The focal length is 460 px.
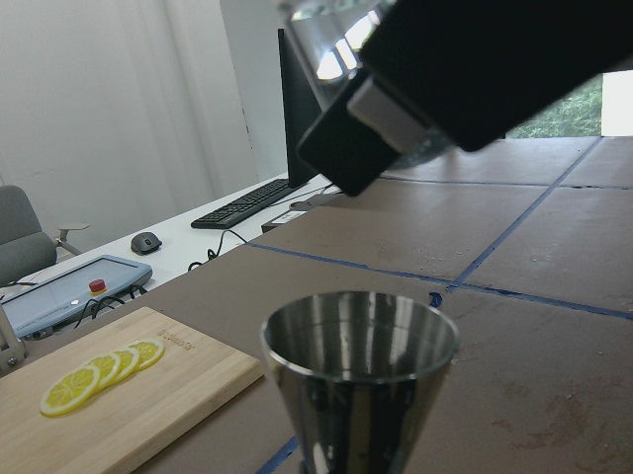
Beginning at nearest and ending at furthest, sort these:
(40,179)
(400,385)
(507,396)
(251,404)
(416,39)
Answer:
(416,39) → (400,385) → (507,396) → (251,404) → (40,179)

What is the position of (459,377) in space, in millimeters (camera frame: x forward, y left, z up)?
(399, -124, -120)

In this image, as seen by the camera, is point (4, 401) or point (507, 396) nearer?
point (507, 396)

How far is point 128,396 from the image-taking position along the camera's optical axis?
427mm

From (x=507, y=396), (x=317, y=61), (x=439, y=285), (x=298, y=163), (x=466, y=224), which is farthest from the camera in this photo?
(x=298, y=163)

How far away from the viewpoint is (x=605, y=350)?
0.401 metres

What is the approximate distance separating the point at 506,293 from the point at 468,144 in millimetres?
484

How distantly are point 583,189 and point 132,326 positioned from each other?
74.1cm

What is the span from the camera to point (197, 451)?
14.60 inches

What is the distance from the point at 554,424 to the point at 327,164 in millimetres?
316

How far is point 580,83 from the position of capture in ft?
0.209

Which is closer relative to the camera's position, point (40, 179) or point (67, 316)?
point (67, 316)

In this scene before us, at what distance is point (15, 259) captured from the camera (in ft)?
6.567

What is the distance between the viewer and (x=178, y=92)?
2525mm

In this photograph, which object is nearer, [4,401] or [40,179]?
[4,401]

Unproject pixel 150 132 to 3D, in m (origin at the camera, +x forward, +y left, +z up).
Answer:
(2.704, 0.977, 0.629)

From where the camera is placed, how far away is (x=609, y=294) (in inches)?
18.84

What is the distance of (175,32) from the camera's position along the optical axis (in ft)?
7.759

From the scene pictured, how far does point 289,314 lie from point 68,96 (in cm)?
258.2

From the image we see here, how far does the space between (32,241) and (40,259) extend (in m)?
0.089

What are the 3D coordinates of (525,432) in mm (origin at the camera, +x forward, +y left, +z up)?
(334, -152, -140)

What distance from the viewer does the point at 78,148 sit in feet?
7.912

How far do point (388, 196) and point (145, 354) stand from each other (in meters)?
0.601
